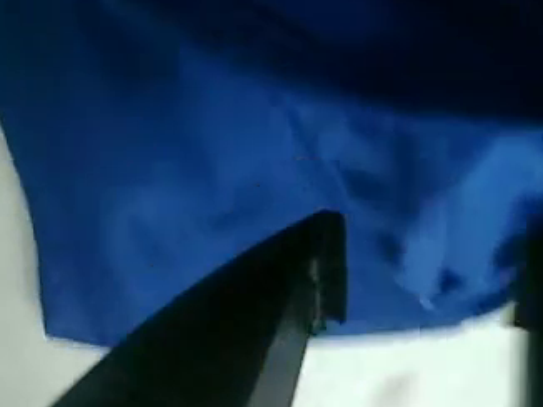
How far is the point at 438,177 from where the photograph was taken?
0.17m

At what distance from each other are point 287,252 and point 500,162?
0.07 meters

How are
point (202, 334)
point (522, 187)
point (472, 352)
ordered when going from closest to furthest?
point (202, 334) → point (522, 187) → point (472, 352)

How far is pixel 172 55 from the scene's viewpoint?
0.17 m

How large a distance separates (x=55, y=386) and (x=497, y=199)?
121mm

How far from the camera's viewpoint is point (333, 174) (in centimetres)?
17.4

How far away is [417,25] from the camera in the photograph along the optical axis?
0.518ft

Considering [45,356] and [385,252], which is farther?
[45,356]

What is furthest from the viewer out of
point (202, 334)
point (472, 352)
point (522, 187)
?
point (472, 352)

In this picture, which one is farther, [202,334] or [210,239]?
[210,239]

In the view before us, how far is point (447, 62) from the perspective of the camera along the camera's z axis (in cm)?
15.7

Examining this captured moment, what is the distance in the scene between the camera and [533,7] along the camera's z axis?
15.2 centimetres

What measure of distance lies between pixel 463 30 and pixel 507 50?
1.0cm

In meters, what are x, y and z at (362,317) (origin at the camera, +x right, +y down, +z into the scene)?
(0.023, 0.028, 0.189)

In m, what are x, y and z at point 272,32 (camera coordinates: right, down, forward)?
(0.000, -0.037, 0.161)

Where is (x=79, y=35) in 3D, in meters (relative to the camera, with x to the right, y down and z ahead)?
(-0.041, -0.037, 0.169)

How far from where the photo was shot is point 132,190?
0.18 meters

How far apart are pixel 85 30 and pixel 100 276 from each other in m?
0.06

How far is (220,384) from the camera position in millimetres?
96

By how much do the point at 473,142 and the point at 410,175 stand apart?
16 millimetres

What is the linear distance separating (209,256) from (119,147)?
0.03 metres

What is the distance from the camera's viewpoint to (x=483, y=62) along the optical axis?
0.512 feet

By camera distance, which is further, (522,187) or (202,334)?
(522,187)
